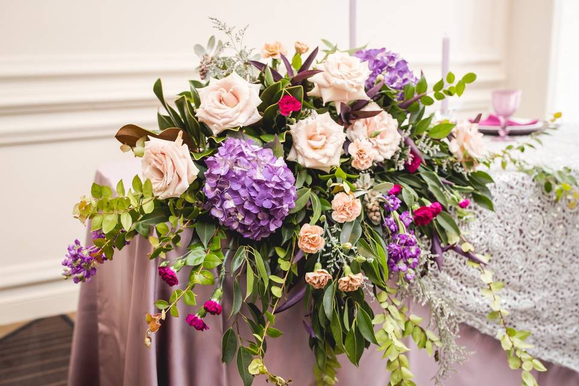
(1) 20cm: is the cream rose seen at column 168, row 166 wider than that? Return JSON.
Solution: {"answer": false}
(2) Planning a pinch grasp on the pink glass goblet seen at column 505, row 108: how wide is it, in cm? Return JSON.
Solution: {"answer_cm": 7.2}
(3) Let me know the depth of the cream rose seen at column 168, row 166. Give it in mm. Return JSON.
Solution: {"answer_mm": 921}
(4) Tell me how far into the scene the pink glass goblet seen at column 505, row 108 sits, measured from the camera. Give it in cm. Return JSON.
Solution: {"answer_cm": 182.0}
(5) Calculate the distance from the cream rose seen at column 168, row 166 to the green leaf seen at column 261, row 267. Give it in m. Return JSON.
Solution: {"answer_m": 0.222}
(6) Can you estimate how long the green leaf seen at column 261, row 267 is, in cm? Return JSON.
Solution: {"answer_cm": 6.3}
